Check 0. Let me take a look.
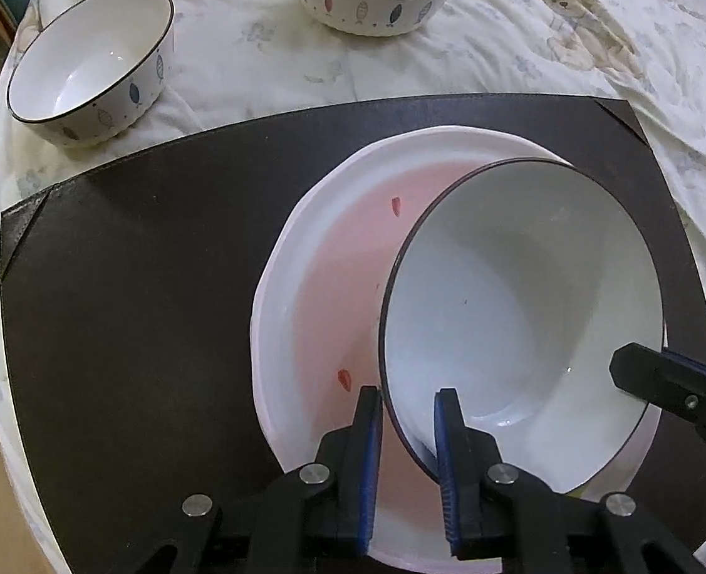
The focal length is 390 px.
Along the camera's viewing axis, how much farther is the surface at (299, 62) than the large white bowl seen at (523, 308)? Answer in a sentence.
The depth of the surface at (299, 62) exceeds that of the large white bowl seen at (523, 308) by 6.6 cm.
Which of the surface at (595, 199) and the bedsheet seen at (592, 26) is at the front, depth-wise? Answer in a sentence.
Of the surface at (595, 199) and the bedsheet seen at (592, 26), the one in front from the camera's view is the surface at (595, 199).
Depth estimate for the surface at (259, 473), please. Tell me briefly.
The depth of the surface at (259, 473) is 16.4 cm.
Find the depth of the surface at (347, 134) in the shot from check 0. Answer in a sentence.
The depth of the surface at (347, 134) in the shot from check 0 is 20.4 cm.
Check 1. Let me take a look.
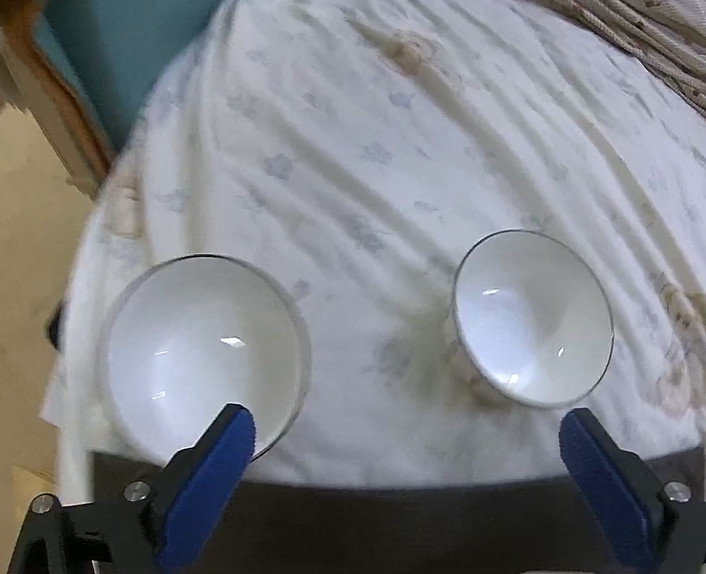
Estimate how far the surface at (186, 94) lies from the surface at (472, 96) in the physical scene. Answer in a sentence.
distance from the surface at (472, 96) to the surface at (186, 94) is roughly 27.4 cm
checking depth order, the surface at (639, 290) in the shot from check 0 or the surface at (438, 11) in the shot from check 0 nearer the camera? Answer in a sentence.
Of the surface at (438, 11) in the shot from check 0 and the surface at (639, 290) in the shot from check 0, the one nearer the lens is the surface at (639, 290) in the shot from check 0.
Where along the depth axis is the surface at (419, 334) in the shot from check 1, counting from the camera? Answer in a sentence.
From the lens, the surface at (419, 334) in the shot from check 1 is about 24.6 cm away.
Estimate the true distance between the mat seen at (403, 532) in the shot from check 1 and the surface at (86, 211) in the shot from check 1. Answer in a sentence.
The straight-line distance between the mat seen at (403, 532) in the shot from check 1 and the surface at (86, 211) in the shot from check 1 is 36.0 cm.
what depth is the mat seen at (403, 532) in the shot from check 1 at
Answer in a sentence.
The mat seen at (403, 532) in the shot from check 1 is at a depth of 19.2 cm.
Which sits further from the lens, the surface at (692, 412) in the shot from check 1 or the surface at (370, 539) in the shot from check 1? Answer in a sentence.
Out of the surface at (370, 539) in the shot from check 1 and the surface at (692, 412) in the shot from check 1, the one further from the camera is the surface at (692, 412) in the shot from check 1.
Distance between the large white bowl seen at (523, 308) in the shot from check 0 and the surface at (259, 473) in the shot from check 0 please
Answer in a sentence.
Going straight from the large white bowl seen at (523, 308) in the shot from check 0 to the surface at (259, 473) in the shot from check 0 covers 14.1 cm.
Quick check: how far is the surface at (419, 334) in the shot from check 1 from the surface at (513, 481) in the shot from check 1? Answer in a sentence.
The distance from the surface at (419, 334) in the shot from check 1 to the surface at (513, 481) in the shot from check 1 is 11.6 cm.
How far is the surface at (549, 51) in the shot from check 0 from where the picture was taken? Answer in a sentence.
The surface at (549, 51) in the shot from check 0 sits 24.5 cm from the camera.
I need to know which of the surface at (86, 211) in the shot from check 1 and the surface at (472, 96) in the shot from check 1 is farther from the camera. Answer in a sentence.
Comparing the surface at (86, 211) in the shot from check 1 with the surface at (472, 96) in the shot from check 1, the object at greater depth is the surface at (472, 96) in the shot from check 1.
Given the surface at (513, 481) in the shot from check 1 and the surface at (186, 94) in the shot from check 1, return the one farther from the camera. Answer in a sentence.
When the surface at (513, 481) in the shot from check 1 and the surface at (186, 94) in the shot from check 1 are compared by camera distance, the farther is the surface at (186, 94) in the shot from check 1.
